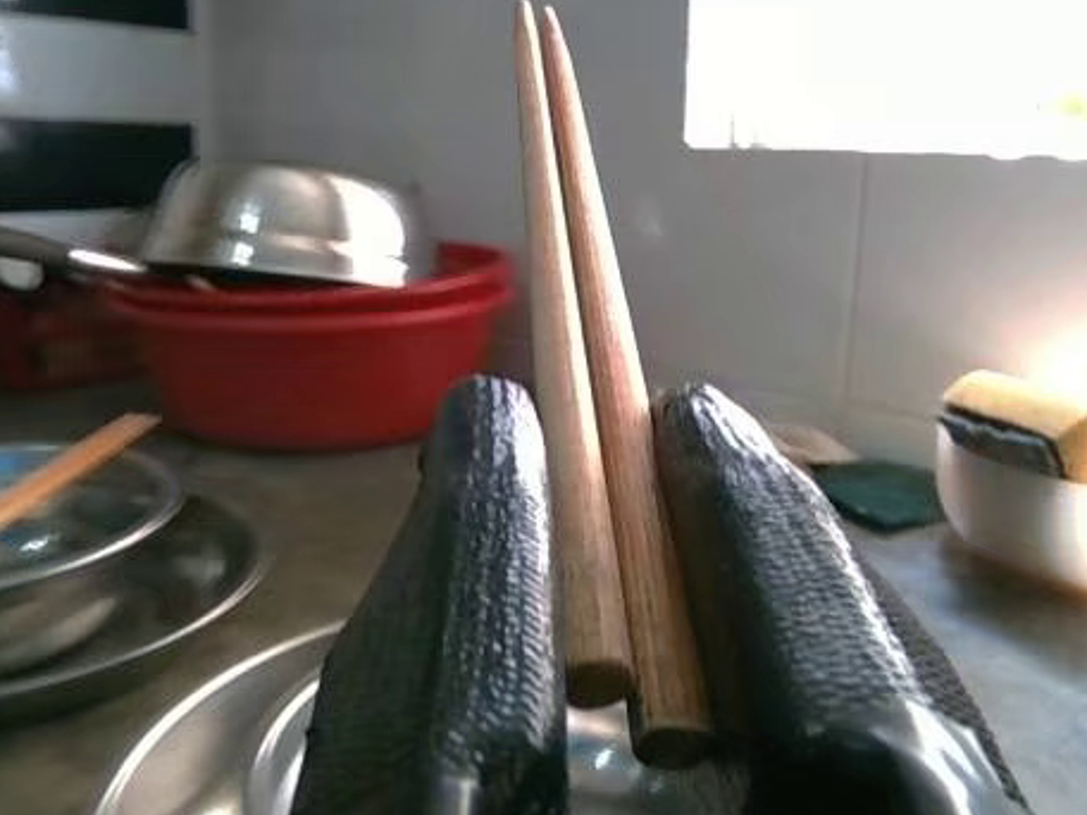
- Relative to where the steel bowl located at (x=227, y=218) is, is the plate located at (x=196, y=570) closer to the lens or farther from it?
= closer
- Tell me if the plate located at (x=196, y=570) is up or down from the steel bowl located at (x=227, y=218) in this photo.
= down
